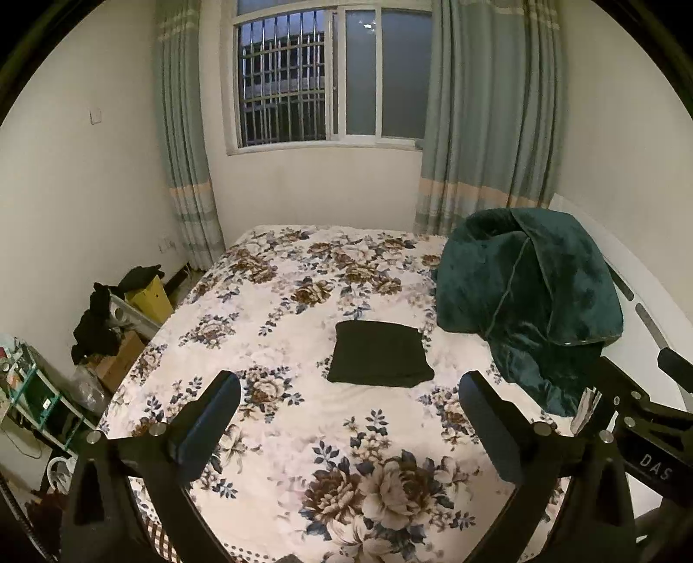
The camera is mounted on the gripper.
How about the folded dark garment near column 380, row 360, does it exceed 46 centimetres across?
no
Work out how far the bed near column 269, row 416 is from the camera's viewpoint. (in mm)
671 millimetres
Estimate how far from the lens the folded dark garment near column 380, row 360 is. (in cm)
84.1 centimetres
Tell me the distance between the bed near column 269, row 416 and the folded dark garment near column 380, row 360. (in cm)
39.0 centimetres
